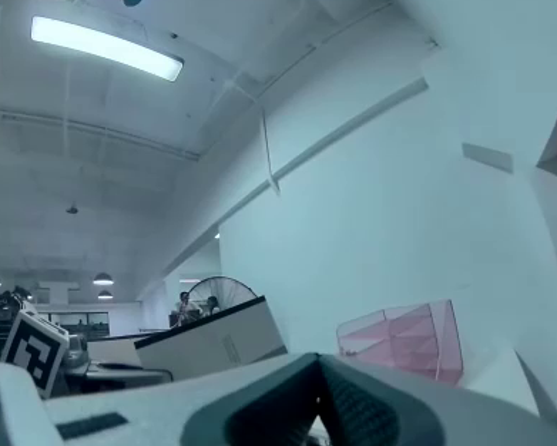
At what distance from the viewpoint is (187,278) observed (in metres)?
4.334

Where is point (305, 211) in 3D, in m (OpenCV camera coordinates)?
(0.178, -0.078, 1.439)

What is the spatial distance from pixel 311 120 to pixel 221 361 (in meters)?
1.536

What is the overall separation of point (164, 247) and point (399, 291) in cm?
407.9

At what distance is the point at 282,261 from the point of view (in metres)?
1.539

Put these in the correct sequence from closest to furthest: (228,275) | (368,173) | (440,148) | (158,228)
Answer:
(440,148), (368,173), (228,275), (158,228)

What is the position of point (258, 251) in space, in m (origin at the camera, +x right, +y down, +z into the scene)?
(-0.167, 0.232, 1.786)

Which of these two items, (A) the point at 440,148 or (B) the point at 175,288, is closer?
(A) the point at 440,148

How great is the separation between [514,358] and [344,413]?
909 millimetres

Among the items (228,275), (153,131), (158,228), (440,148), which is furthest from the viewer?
(158,228)

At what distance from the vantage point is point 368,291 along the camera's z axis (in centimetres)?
100.1

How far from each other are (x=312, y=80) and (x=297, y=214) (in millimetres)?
1047

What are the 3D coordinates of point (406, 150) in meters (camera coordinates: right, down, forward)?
(0.634, -0.393, 0.960)

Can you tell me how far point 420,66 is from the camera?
2.926 feet

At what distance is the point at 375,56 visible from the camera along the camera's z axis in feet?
3.696

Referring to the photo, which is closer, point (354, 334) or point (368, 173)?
point (354, 334)

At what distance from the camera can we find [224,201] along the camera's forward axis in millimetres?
2272

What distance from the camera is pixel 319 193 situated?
136.7cm

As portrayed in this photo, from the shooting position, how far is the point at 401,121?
100.4 centimetres

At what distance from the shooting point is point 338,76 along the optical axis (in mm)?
1334

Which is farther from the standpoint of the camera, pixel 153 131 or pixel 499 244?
pixel 153 131

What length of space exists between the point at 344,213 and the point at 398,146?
1.560 feet

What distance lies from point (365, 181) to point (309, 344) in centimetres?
106.3
